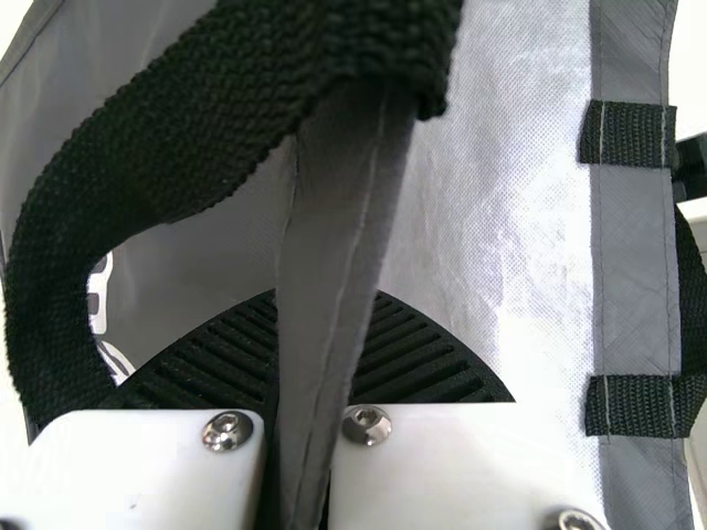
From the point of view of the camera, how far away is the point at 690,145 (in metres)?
0.28
